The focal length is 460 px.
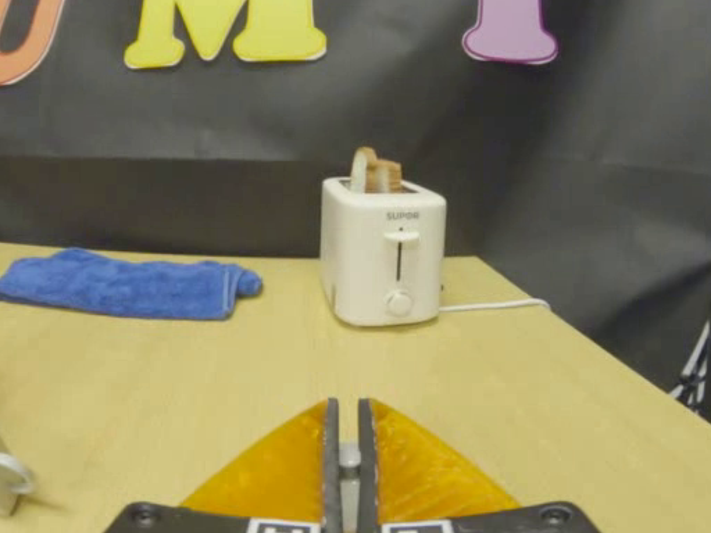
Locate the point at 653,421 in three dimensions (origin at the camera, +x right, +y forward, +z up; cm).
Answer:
(24.9, 30.4, -15.1)

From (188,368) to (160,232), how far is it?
0.45 metres

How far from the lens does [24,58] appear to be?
25.17 inches

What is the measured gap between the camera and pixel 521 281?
2.438ft

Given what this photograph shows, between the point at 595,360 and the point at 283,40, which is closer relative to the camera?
the point at 595,360

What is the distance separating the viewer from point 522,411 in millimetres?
347

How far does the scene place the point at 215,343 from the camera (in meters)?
0.47

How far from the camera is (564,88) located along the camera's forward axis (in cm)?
61.9

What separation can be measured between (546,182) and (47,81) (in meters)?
0.93

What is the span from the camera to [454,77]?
63.4cm

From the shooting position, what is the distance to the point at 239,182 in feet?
2.38

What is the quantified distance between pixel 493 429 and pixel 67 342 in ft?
1.44

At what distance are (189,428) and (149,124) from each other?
602 mm

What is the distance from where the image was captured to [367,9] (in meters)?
0.61

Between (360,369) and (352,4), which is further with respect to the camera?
(352,4)

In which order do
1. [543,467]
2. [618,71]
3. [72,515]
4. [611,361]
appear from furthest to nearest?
[618,71] > [611,361] > [543,467] > [72,515]

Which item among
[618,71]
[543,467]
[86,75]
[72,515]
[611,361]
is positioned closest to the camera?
[72,515]

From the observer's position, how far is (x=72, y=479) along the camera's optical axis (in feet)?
0.77

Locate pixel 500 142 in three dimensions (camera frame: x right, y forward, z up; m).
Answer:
(0.233, 0.681, 0.222)

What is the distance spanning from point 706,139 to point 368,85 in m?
0.57

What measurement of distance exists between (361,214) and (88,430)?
0.35 m

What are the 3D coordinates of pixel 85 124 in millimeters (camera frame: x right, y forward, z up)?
(-490, 690, 286)
